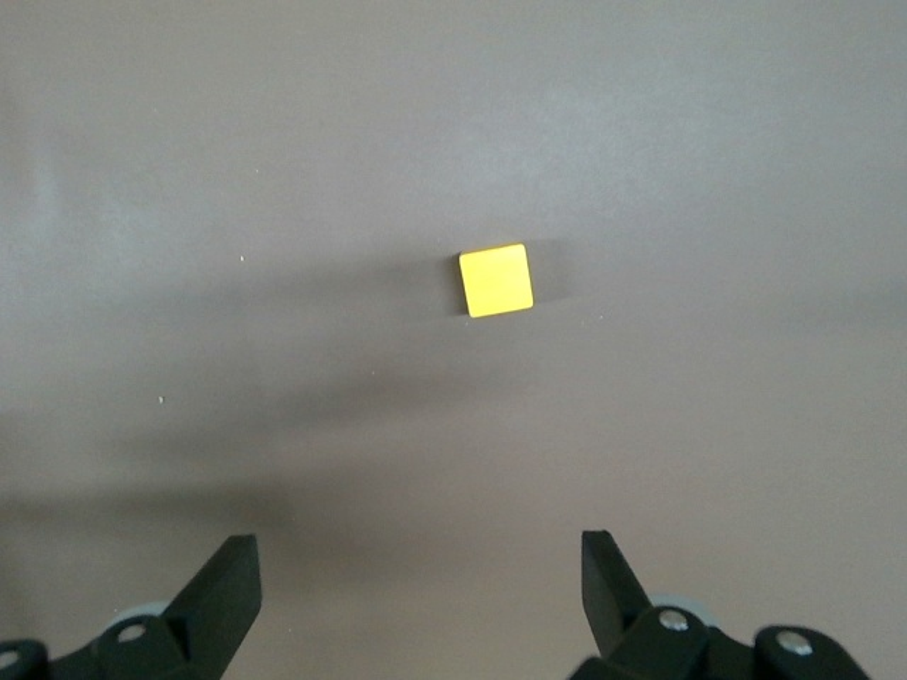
Q1. How far away from the fingertips is the yellow block? Answer in centimeters.
A1. 28.3cm

